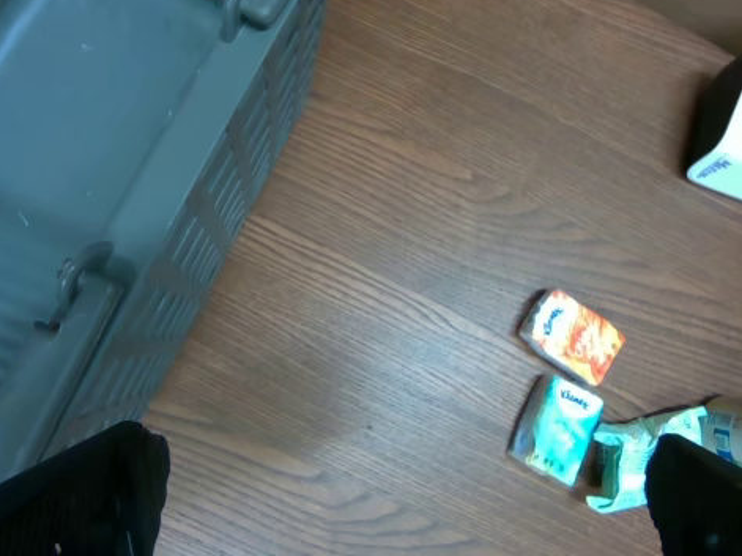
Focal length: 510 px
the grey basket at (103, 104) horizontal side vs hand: Left
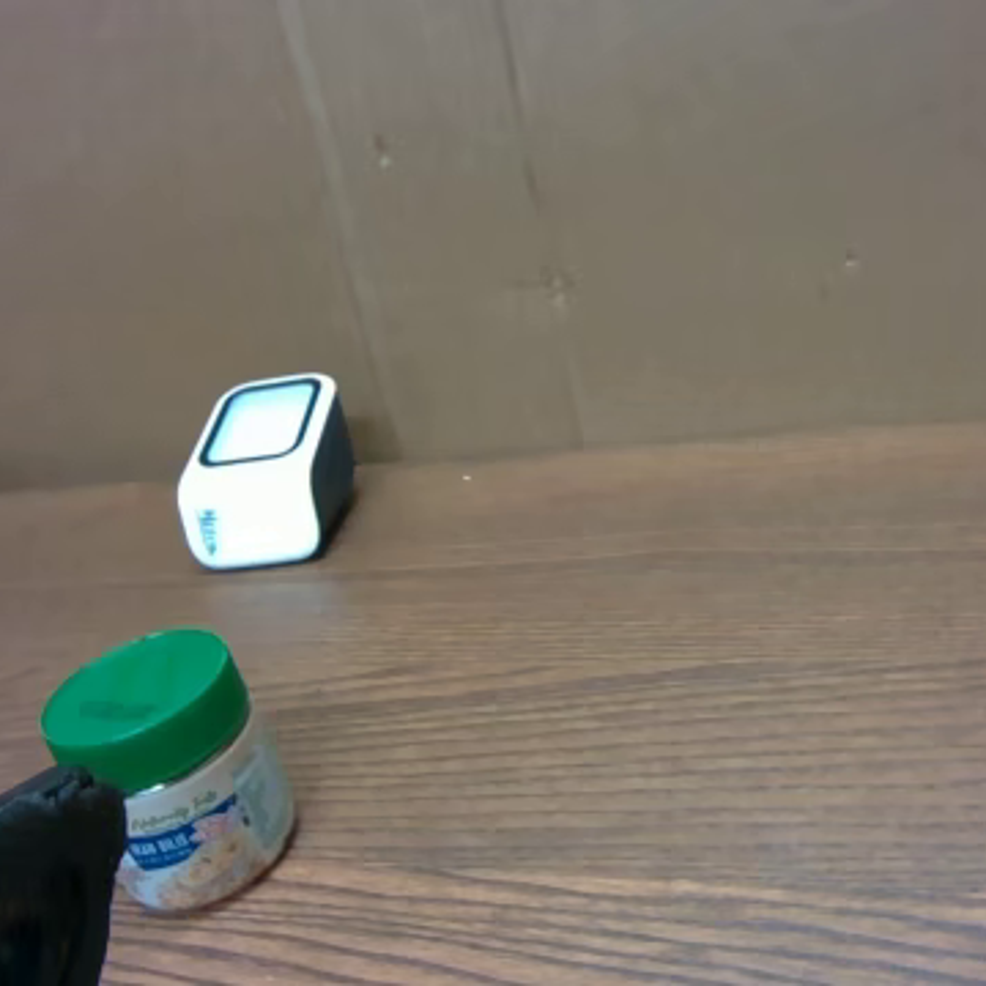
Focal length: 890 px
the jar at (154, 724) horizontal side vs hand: Left
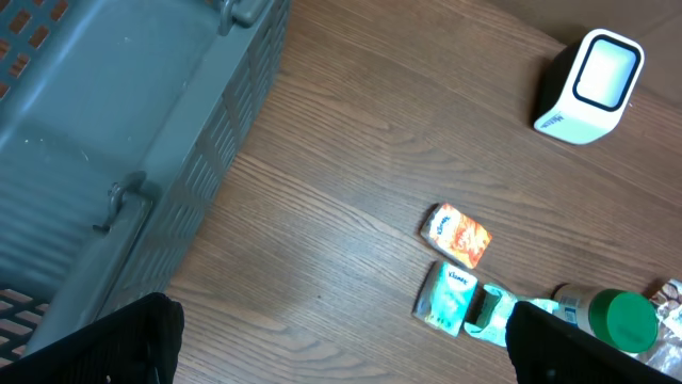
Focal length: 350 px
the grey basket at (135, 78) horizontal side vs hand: Left
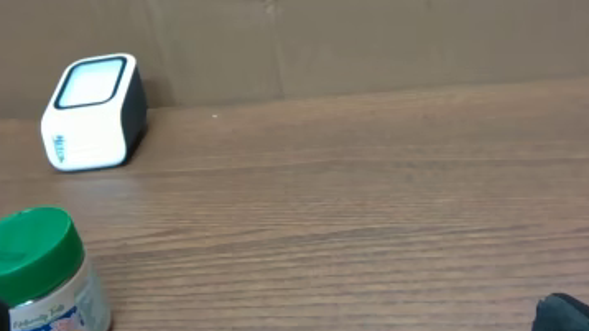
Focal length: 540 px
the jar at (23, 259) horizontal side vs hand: Left
